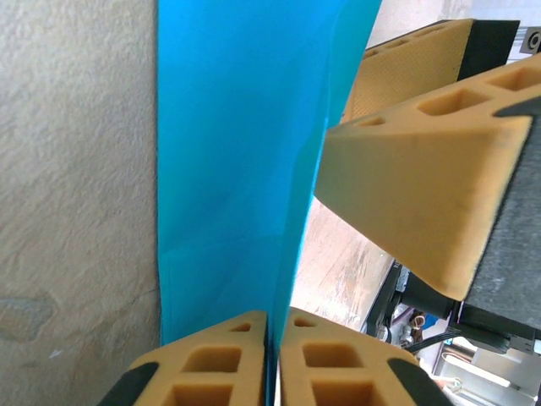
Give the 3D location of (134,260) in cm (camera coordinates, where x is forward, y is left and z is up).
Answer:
(7.7, 3.1, -1.4)

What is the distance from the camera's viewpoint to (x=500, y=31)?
0.11 meters

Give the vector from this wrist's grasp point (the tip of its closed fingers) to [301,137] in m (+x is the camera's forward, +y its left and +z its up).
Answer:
(0.008, -0.010, 0.054)

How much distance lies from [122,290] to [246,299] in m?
0.04

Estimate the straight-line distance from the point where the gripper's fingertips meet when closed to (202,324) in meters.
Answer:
0.02

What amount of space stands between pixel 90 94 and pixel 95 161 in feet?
0.04

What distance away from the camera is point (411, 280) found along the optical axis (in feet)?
1.31

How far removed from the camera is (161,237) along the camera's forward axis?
8.1cm

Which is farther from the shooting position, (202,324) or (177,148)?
(202,324)

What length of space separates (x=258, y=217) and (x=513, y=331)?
1.134 feet

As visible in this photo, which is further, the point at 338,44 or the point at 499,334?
the point at 499,334

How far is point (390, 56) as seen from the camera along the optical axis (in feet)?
0.38

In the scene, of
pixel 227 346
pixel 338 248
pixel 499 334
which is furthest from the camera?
pixel 499 334

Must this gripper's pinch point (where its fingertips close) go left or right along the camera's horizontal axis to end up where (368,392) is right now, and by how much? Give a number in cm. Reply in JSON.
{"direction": "right", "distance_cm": 1.7}

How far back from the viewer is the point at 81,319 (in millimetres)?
69

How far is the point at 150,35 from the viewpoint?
0.07m

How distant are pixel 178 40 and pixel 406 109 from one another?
0.05 metres

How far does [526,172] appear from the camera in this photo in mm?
50

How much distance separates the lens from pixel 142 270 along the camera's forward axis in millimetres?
79

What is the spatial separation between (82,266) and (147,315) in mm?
25

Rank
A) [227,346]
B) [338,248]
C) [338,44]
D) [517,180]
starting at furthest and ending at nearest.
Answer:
[338,248]
[338,44]
[227,346]
[517,180]

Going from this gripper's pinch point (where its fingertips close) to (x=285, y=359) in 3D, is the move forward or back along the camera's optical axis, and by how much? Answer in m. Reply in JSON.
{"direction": "back", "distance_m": 0.030}

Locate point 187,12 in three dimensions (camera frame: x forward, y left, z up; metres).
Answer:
(0.070, 0.017, 0.040)

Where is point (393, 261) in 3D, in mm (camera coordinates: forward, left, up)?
(404, -156, -75)

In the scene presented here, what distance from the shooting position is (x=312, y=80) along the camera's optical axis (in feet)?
0.32

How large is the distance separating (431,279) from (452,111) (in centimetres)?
3.4
